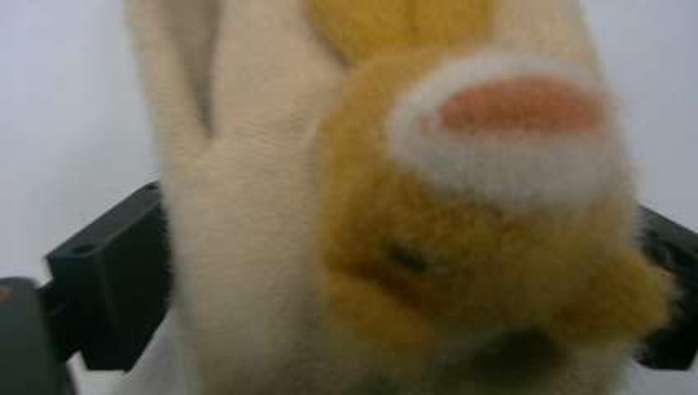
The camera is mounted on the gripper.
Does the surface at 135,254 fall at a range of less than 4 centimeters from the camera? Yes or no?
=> No.
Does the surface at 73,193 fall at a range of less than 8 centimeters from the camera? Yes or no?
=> No.
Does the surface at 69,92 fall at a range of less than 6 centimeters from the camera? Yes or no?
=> No.
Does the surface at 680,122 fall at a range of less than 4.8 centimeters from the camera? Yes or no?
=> No.
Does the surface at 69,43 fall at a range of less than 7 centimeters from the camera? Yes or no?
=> No.
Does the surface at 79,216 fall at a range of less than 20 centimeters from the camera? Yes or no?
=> Yes.
